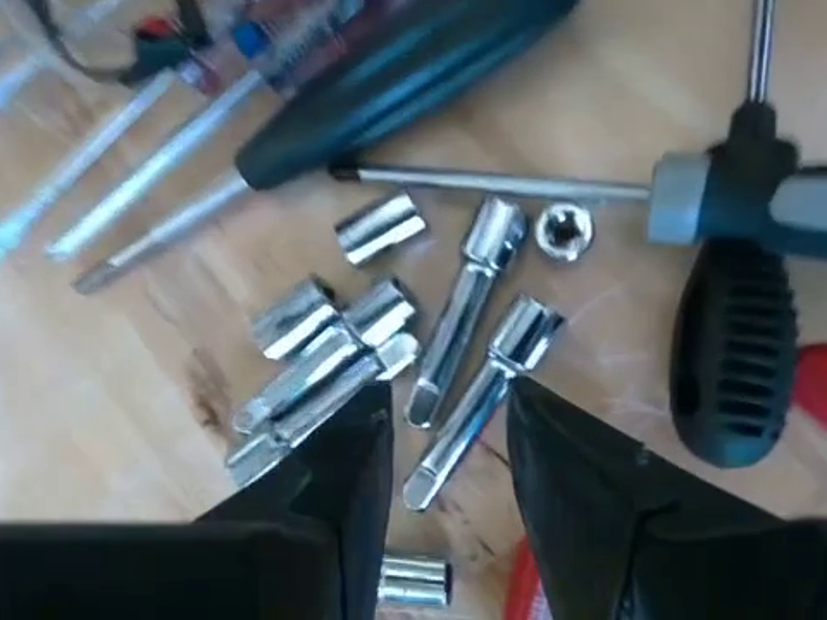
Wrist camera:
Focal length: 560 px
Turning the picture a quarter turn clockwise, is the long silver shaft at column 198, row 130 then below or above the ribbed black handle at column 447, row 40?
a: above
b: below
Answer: a
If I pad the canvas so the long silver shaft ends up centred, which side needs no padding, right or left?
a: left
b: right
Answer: b
